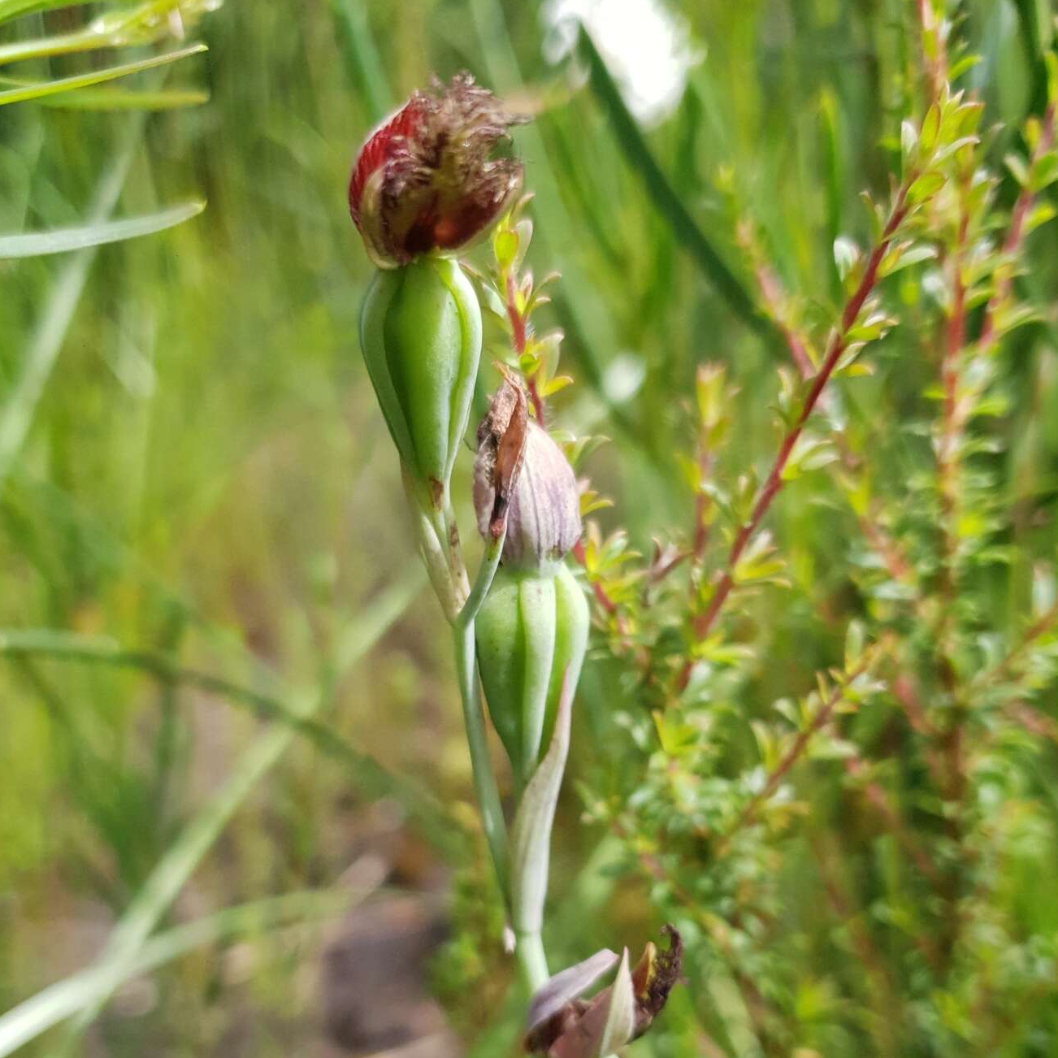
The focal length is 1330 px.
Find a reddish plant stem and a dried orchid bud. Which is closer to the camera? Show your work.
Reddish plant stem: at (802, 418), depth: about 10.9 cm
Dried orchid bud: at (434, 174), depth: about 8.6 cm
Compare the depths: 8.6 < 10.9
Closer: dried orchid bud
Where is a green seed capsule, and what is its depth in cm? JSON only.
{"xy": [422, 362], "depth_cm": 8.8}
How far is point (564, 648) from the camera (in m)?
0.09
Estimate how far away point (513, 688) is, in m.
0.09
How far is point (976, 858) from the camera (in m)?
0.15
